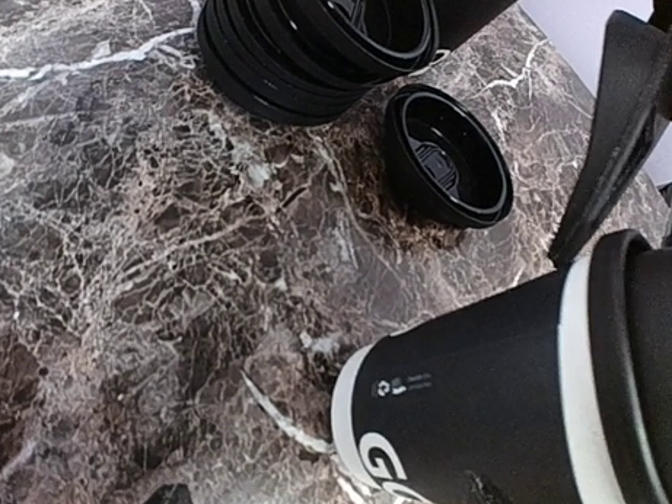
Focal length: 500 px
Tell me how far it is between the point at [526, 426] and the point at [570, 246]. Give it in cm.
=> About 6.1 centimetres.
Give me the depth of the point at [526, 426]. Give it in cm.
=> Estimated at 11.1 centimetres.
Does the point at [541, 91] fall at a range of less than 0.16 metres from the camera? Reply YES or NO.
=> NO.
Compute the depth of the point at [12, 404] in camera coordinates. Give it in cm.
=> Depth: 13.5 centimetres.
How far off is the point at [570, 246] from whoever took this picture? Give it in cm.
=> Looks like 14.5 centimetres.
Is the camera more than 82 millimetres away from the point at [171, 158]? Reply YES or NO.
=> YES.
